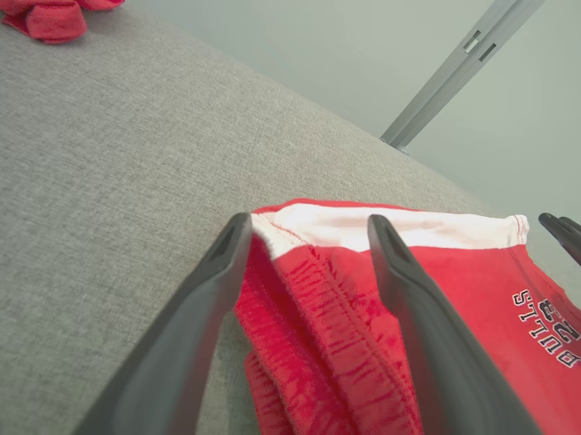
Please give distance of the spot at <535, 83> from the spot at <454, 58>.
(A) 26.0 inches
(B) 13.3 inches
(C) 6.8 inches
(D) 50.7 inches
=> (C)
Would you say the spot at <190, 199> lies more than 9.8 inches from where the camera is?
(A) No
(B) Yes
=> (A)
What's the camera's distance to the spot at <89, 328>?
(A) 7.6 inches
(B) 25.7 inches
(C) 4.2 inches
(D) 14.0 inches
=> (C)
